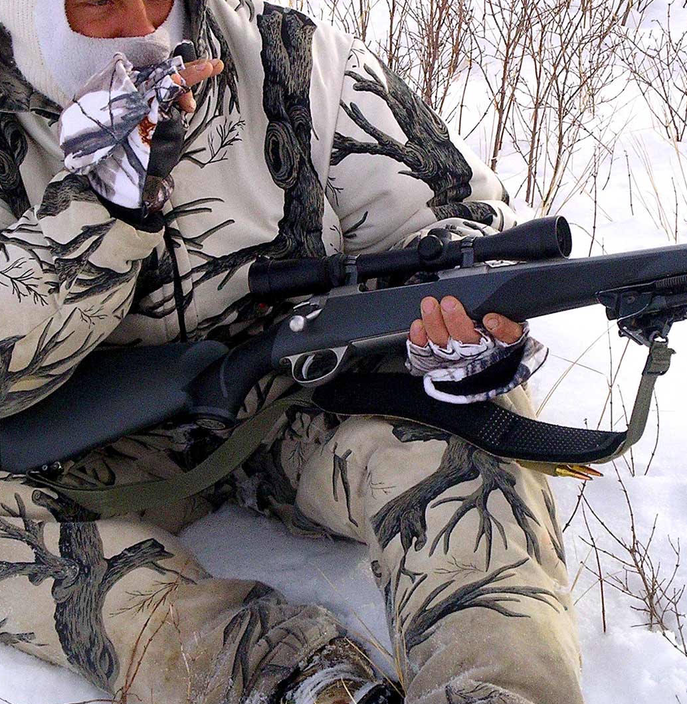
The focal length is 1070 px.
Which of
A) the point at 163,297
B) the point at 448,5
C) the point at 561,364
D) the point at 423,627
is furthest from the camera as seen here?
the point at 448,5

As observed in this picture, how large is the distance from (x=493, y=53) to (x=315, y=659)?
3696 millimetres

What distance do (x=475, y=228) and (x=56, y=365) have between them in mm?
952

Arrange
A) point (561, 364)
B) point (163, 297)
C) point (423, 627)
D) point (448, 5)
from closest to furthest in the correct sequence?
point (423, 627), point (163, 297), point (561, 364), point (448, 5)

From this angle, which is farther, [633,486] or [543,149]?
[543,149]

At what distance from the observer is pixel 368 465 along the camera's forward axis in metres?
2.20

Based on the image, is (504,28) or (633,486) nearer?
(633,486)

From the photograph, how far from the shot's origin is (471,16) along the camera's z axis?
4288 millimetres

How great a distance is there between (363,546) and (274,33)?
1.22 meters

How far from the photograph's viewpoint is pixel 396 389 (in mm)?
2186

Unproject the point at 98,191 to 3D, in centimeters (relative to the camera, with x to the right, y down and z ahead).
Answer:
(-47, -31, 206)

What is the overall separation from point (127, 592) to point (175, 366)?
18.2 inches

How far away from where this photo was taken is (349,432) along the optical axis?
2.27m

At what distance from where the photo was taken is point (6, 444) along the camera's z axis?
225cm

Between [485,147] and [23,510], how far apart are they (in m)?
2.91

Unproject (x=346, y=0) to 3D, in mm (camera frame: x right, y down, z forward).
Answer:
(15, -1750, 5295)

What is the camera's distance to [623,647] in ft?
6.99

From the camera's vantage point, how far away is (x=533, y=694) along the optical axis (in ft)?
5.72

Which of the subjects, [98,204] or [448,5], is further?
[448,5]

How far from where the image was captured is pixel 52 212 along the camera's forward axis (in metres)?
2.08

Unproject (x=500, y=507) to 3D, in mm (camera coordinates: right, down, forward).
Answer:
(291, 287, 1992)

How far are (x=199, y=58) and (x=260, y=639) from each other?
1.19 m

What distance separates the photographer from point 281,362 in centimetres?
223
